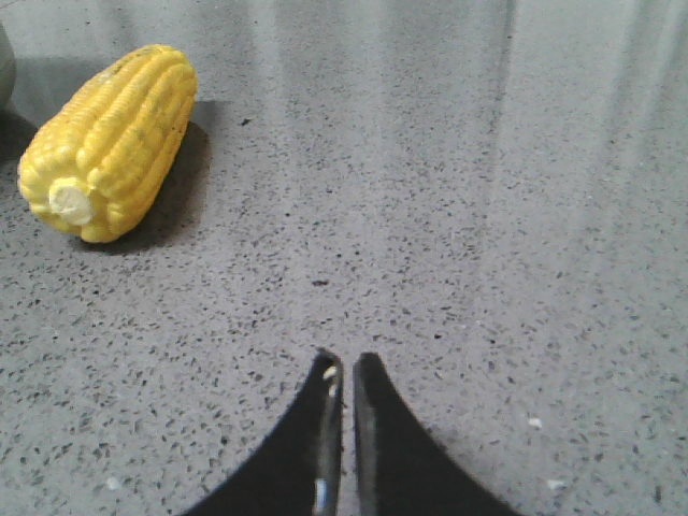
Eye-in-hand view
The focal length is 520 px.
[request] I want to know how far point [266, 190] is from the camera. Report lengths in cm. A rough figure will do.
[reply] Somewhere near 26 centimeters.
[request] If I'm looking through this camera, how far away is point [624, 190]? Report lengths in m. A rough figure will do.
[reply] Around 0.25 meters.
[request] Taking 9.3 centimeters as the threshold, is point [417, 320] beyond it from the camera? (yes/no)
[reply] Yes
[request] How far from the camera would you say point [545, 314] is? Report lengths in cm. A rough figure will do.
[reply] The depth is 19 centimeters.
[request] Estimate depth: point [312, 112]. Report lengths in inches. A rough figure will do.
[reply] 13 inches or so.
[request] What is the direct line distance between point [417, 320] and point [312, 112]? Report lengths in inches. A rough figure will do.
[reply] Looks like 8 inches.
